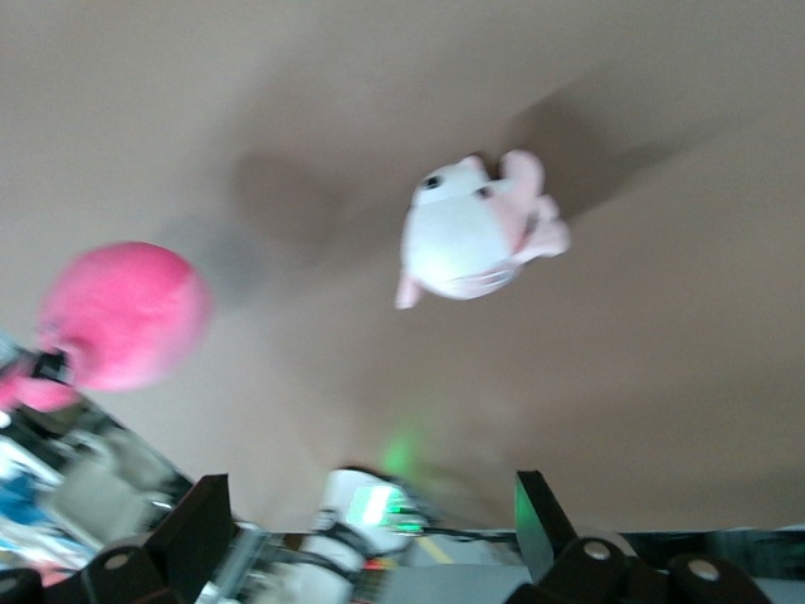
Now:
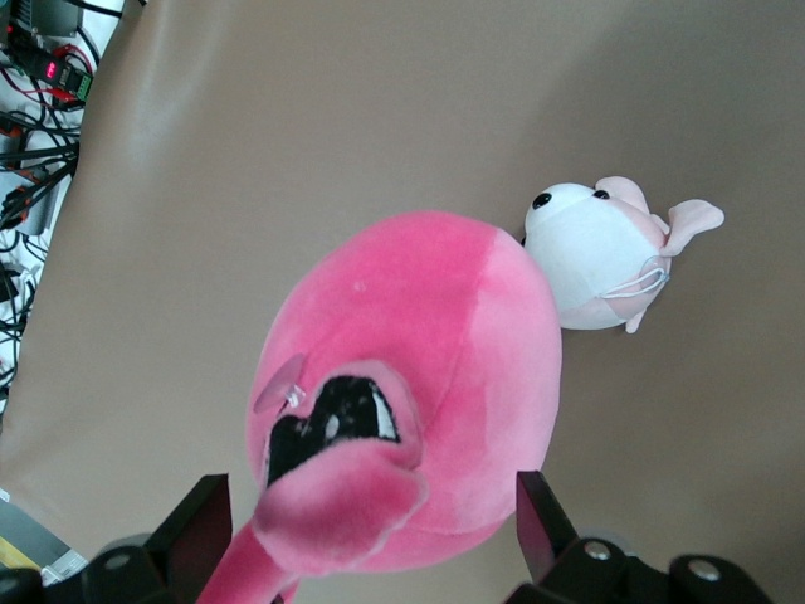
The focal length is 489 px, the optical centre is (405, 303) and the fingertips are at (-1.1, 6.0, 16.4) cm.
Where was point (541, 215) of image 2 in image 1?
[426, 198]
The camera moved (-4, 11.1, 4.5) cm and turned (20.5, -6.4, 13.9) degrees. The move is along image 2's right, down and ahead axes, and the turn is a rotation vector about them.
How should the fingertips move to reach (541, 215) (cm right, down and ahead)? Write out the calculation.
In image 1: (426, 198)
Lens distortion: small
Without the rotation = (426, 198) rotated by (-20.5, 6.4, -13.9) degrees = (476, 365)
Disparity in y = 365 - 215 = 150 px
Pixels from centre = 365 - 303 = 62 px
Depth = (focal length · move down - pixels from centre · move ahead) / disparity = (489 · 11.1 - 62 · 4.5) / 150 = (5427.9 - 279) / 150 = 5148.9 / 150 = 34.3 cm
Right of the camera = (x - centre x) · depth / focal length = (541 - 405) · 34.3 / 489 = 9.5 cm
Down from the camera = (y - centre y) · depth / focal length = (215 - 303) · 34.3 / 489 = -6.2 cm
From the fingertips = (right, down, depth) - fingertips = (9.5, -6.2, 34.3) - (-1.1, 6.0, 16.4) = (10.6, -12.2, 17.9) cm
Would closing now pinch that exact spot? no
